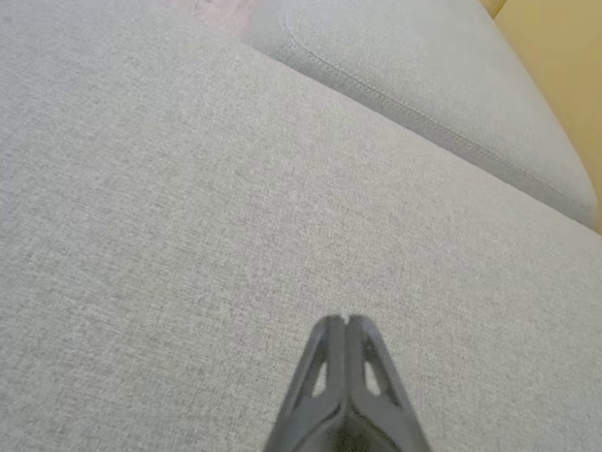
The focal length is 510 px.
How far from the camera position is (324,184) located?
0.320 meters

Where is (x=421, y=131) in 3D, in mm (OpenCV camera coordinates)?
(155, -120, 656)

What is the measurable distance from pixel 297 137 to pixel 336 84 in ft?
0.997

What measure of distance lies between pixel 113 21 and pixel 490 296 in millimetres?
315

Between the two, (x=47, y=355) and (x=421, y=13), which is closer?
(x=47, y=355)

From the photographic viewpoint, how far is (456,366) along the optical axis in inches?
9.80

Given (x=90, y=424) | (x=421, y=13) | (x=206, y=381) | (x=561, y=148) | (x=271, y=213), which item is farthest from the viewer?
(x=421, y=13)

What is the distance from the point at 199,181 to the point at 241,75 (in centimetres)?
14.7

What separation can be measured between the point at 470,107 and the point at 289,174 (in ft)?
1.512

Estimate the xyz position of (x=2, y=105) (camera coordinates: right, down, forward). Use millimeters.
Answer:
(-142, -57, 258)

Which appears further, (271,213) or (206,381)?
(271,213)

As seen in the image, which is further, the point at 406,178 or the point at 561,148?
the point at 561,148

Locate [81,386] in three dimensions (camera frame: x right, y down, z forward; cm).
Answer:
(-7.5, 5.5, 17.4)

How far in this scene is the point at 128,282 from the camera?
210 millimetres

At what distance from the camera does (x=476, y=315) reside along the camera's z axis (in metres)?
0.287

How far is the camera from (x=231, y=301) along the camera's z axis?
0.223 meters

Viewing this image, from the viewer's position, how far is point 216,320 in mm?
213

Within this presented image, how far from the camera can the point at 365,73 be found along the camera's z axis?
0.635 metres

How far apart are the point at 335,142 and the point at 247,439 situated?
0.237 metres

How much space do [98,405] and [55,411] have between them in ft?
0.043

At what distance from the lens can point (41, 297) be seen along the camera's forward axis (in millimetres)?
191

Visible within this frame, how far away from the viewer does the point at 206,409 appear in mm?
185

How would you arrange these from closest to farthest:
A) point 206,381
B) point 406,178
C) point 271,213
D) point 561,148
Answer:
point 206,381 → point 271,213 → point 406,178 → point 561,148
